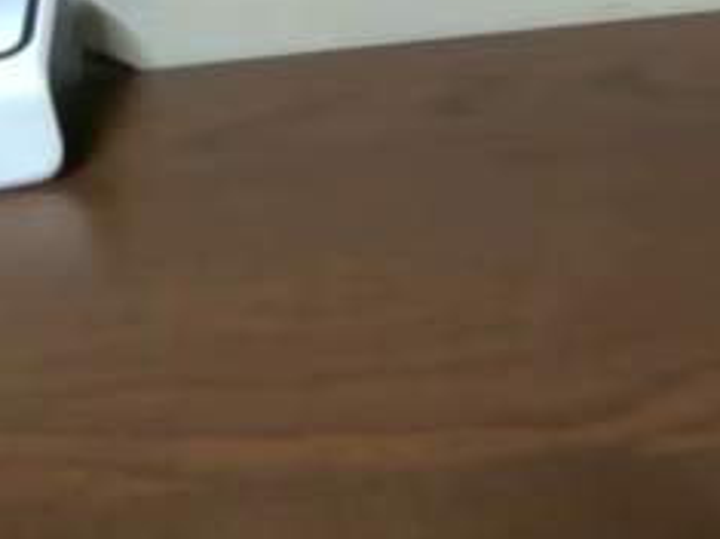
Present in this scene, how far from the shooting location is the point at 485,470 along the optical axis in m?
0.323

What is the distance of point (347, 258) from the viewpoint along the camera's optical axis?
42.9cm

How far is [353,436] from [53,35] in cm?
29.5

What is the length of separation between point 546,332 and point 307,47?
30.1 centimetres

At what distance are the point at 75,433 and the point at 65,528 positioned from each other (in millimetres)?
44

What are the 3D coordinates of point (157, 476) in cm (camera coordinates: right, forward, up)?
(-6.7, 34.4, -6.8)

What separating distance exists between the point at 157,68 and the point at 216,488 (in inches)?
14.16

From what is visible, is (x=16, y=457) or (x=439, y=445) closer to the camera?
(x=439, y=445)

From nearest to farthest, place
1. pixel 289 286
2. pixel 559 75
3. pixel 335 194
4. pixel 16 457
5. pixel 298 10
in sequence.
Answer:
pixel 16 457, pixel 289 286, pixel 335 194, pixel 559 75, pixel 298 10

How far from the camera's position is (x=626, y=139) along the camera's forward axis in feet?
1.564

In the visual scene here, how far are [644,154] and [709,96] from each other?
0.069 metres

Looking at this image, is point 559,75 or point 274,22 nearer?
point 559,75

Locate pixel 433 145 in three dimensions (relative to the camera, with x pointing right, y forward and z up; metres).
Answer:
(0.038, 0.499, 0.063)

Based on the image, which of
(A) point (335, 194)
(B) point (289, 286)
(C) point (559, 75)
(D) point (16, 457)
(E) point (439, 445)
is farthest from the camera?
(C) point (559, 75)

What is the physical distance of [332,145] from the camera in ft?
1.687

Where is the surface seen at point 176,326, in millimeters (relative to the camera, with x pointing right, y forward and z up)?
(-73, 409, -22)

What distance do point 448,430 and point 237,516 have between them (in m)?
0.074

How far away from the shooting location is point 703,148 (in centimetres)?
45.8

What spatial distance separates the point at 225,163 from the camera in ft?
1.692

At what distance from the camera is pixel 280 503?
32.5cm

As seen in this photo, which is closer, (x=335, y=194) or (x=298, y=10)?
(x=335, y=194)

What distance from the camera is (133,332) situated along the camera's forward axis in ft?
1.344

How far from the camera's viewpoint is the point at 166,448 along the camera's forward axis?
0.352 m
